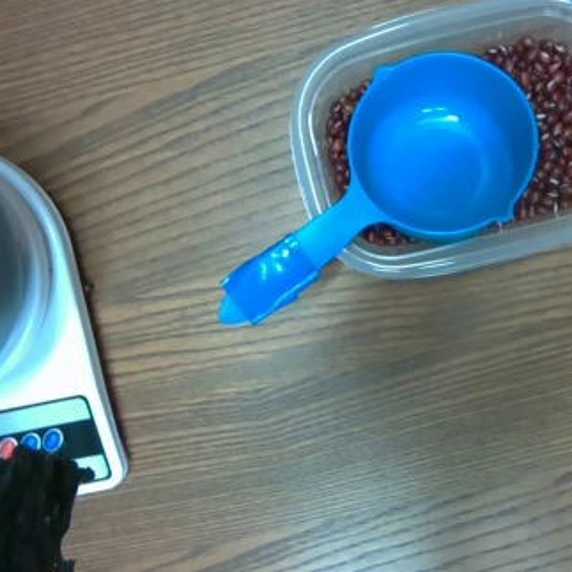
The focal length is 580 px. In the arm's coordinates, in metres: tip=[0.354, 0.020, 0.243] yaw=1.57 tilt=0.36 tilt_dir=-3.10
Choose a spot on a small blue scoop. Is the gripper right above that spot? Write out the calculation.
Small blue scoop: pixel (441, 146)
Spot straight below the gripper: (361, 304)
Gap right in the image ≈ 0.042 m
Gap up in the image ≈ 0.090 m
Image right, in the arm's axes = (cos(yaw), sin(yaw)) = (cos(1.57), sin(1.57)) = (0.001, 1.000)
Image up, in the arm's axes = (-sin(yaw), cos(yaw)) = (-1.000, 0.001)
Move = gap right * image right + gap up * image up = 0.042 * (0.001, 1.000) + 0.090 * (-1.000, 0.001) = (-0.090, 0.042) m
Goal = tip + move = (0.354, 0.020) + (-0.090, 0.042) = (0.264, 0.062) m
Distance to move = sqrt((-0.090)^2 + 0.042^2) = 0.099 m
Lined up (within 0.02 m)? 0.099 >= 0.02, so no
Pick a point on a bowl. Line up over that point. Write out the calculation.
Bowl: pixel (553, 13)
Spot straight below the gripper: (361, 304)
Gap right in the image ≈ 0.088 m
Gap up in the image ≈ 0.145 m
Image right, in the arm's axes = (cos(yaw), sin(yaw)) = (cos(1.57), sin(1.57)) = (0.001, 1.000)
Image up, in the arm's axes = (-sin(yaw), cos(yaw)) = (-1.000, 0.001)
Move = gap right * image right + gap up * image up = 0.088 * (0.001, 1.000) + 0.145 * (-1.000, 0.001) = (-0.145, 0.088) m
Goal = tip + move = (0.354, 0.020) + (-0.145, 0.088) = (0.209, 0.108) m
Distance to move = sqrt((-0.145)^2 + 0.088^2) = 0.170 m
Lined up before moving (within 0.02 m)? 0.170 >= 0.02, so no
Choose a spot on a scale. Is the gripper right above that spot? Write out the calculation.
Scale: pixel (32, 404)
Spot straight below the gripper: (361, 304)
Gap right in the image ≈ -0.192 m
Gap up in the image ≈ -0.059 m
Image right, in the arm's axes = (cos(yaw), sin(yaw)) = (cos(1.57), sin(1.57)) = (0.001, 1.000)
Image up, in the arm's axes = (-sin(yaw), cos(yaw)) = (-1.000, 0.001)
Move = gap right * image right + gap up * image up = -0.192 * (0.001, 1.000) + (-0.059) * (-1.000, 0.001) = (0.059, -0.192) m
Goal = tip + move = (0.354, 0.020) + (0.059, -0.192) = (0.413, -0.172) m
Distance to move = sqrt(0.059^2 + (-0.192)^2) = 0.201 m
Lined up (within 0.02 m)? 0.201 >= 0.02, so no
